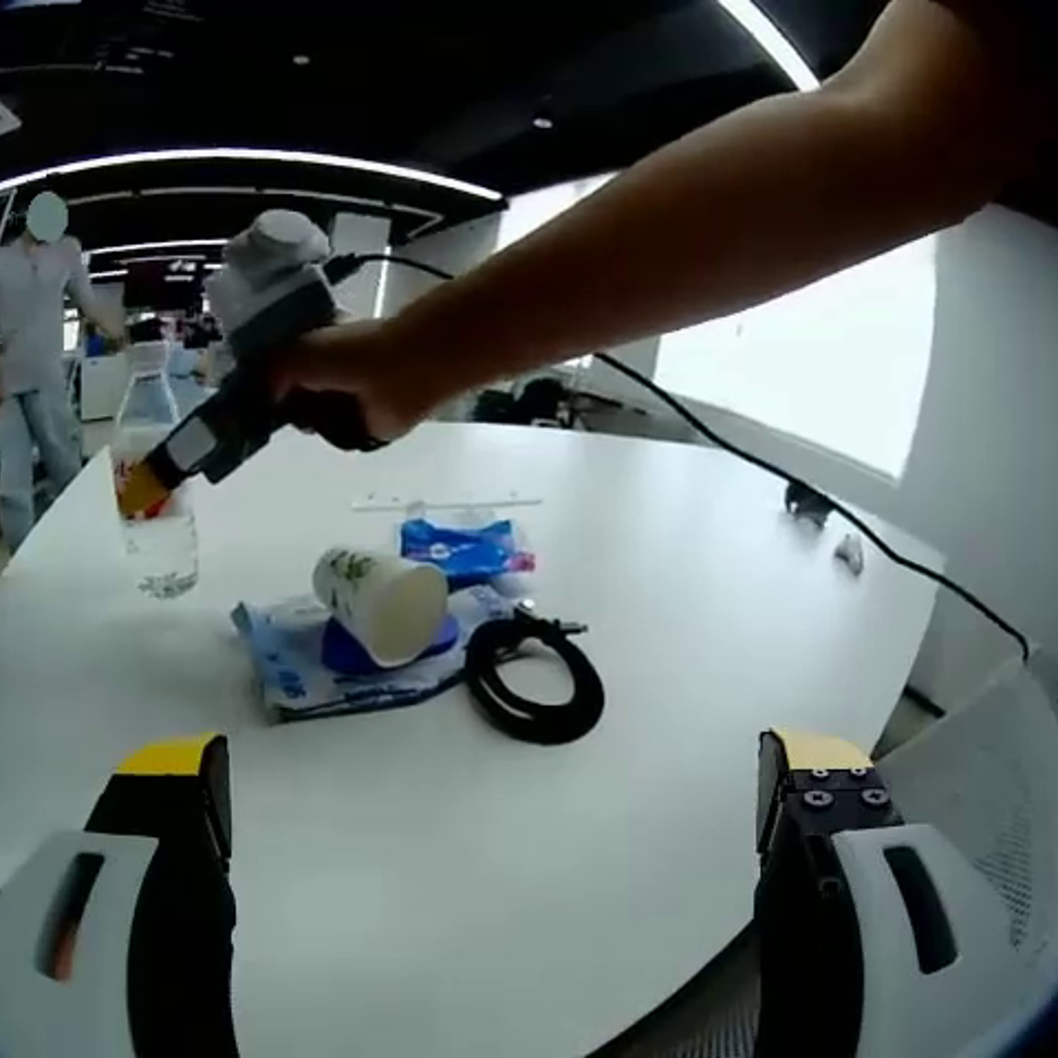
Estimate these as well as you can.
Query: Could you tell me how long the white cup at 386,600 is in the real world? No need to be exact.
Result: 9 cm end to end.
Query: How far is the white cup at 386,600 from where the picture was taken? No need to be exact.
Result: Estimated at 29 cm.
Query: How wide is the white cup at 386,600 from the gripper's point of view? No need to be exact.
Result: It measures about 6 cm.
